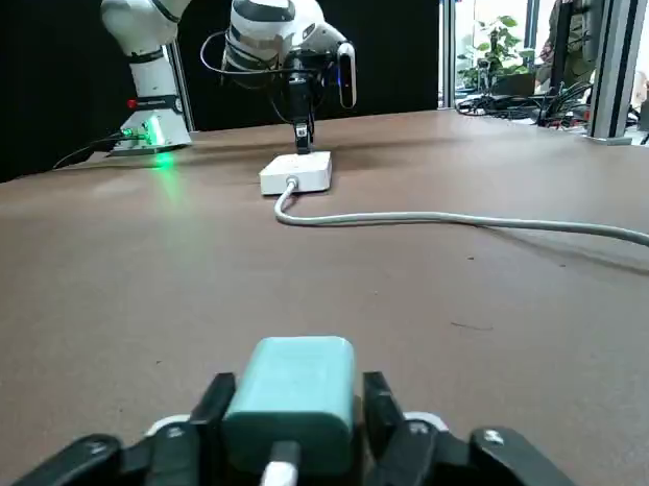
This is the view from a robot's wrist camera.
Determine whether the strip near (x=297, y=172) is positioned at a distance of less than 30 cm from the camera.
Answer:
no
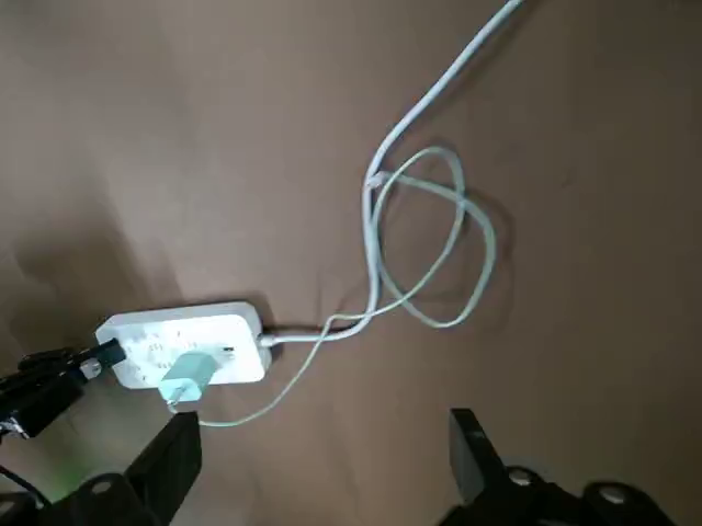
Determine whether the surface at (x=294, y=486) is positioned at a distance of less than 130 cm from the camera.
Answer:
yes
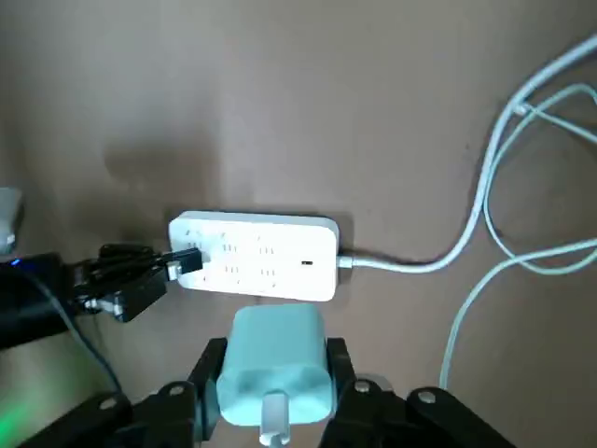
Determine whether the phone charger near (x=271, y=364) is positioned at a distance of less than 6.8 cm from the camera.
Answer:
no
